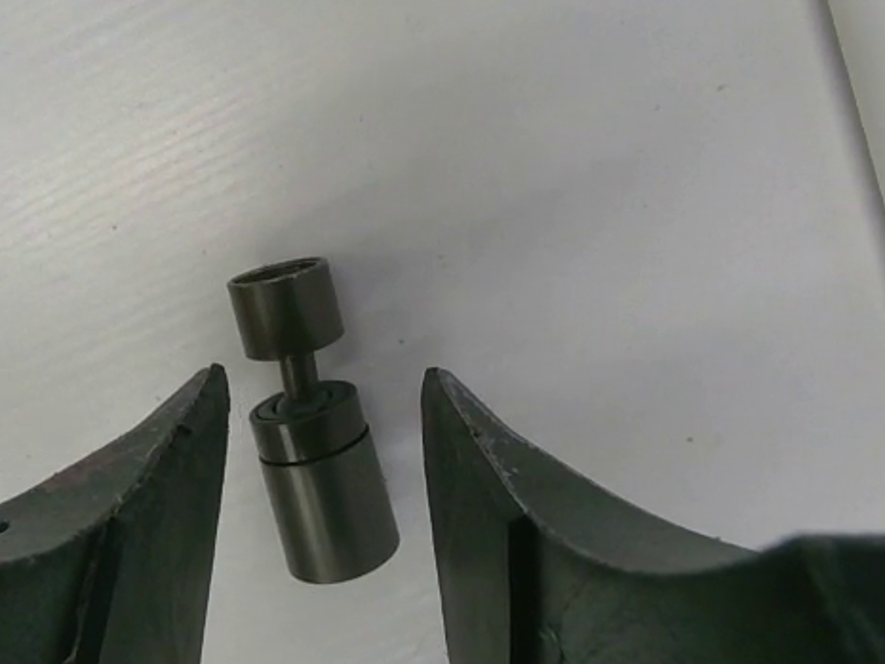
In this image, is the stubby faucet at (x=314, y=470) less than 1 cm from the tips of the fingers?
No.
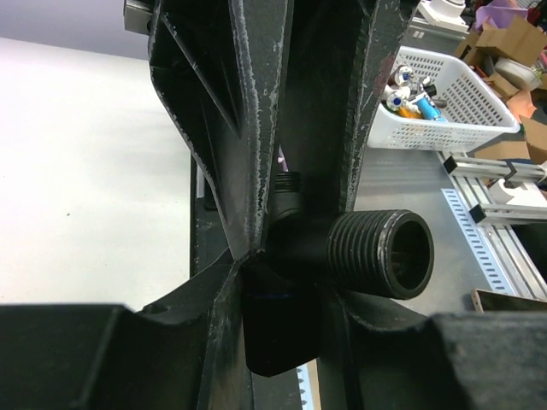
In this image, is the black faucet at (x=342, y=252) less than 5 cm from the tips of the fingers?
No.
